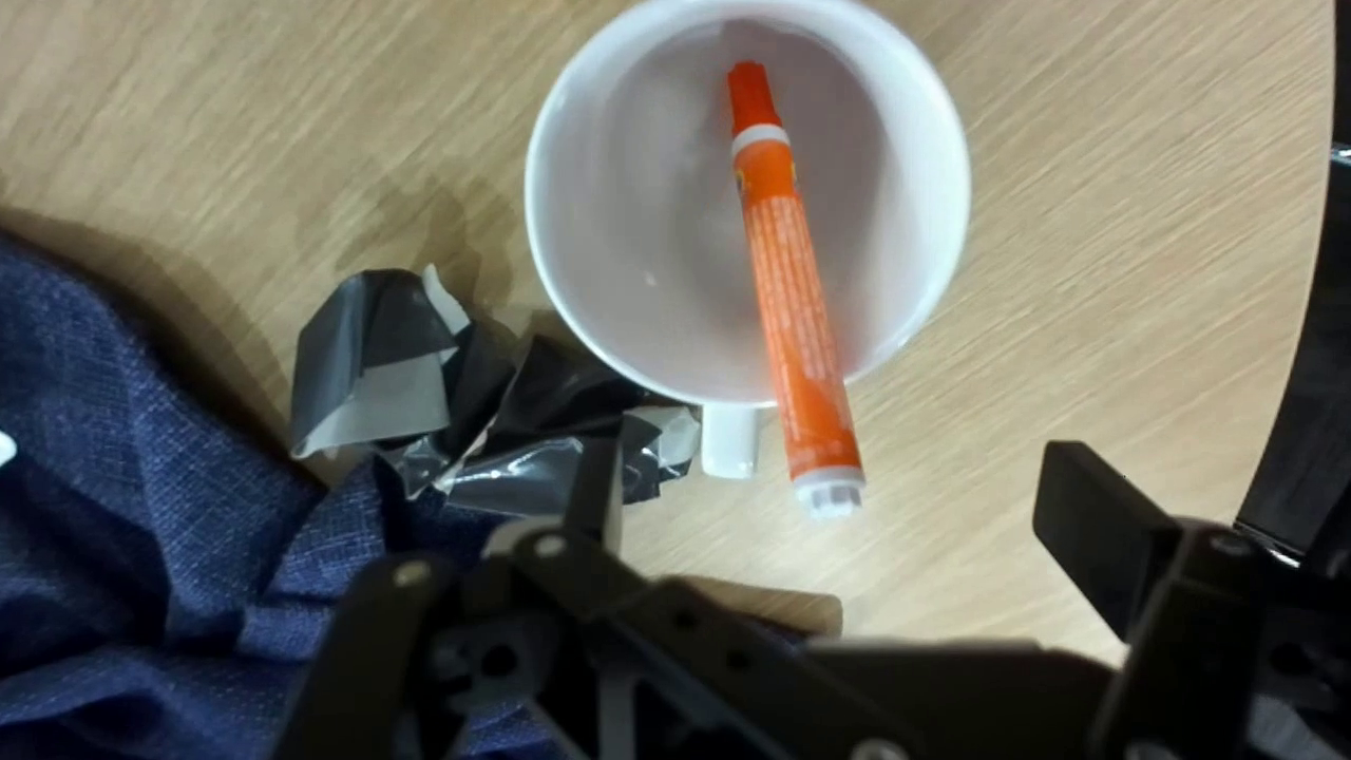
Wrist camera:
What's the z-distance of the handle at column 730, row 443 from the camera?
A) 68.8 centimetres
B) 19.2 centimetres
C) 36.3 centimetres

B

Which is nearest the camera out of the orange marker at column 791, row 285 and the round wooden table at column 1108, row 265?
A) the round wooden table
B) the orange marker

B

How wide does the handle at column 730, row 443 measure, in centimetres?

1.4 centimetres

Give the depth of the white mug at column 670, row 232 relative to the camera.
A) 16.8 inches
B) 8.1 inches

B

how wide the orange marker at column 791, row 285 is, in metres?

0.014 metres

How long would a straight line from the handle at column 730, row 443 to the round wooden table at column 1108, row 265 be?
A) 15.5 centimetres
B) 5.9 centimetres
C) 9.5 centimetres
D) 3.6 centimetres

A

